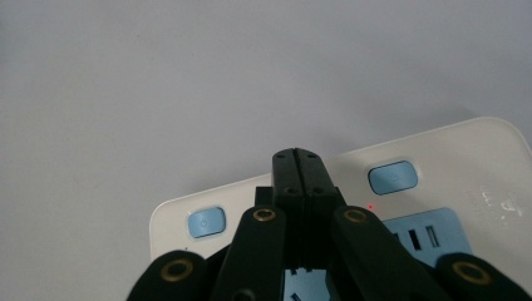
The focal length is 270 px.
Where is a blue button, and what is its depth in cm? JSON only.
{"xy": [394, 177], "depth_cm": 10.7}
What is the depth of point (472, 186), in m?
0.10
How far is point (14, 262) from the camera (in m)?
0.19
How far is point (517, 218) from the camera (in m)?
0.09
